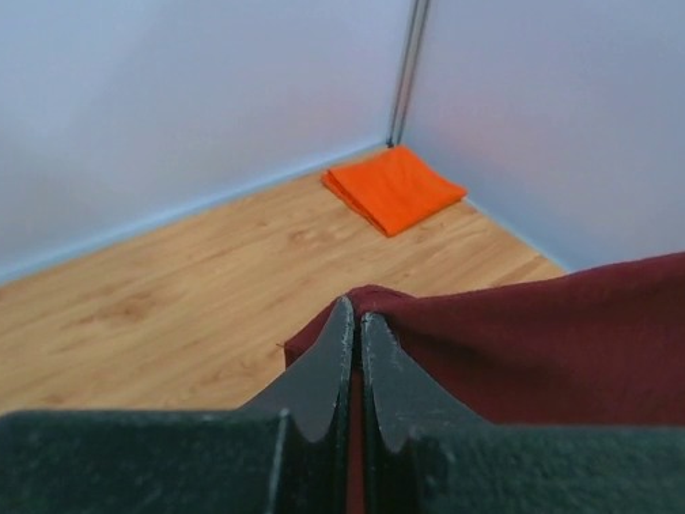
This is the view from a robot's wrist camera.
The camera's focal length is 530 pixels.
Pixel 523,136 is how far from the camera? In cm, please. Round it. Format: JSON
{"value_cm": 102}
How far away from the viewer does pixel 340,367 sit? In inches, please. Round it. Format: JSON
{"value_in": 4}
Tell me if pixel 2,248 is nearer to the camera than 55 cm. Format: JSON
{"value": false}
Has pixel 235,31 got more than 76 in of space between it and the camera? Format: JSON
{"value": false}
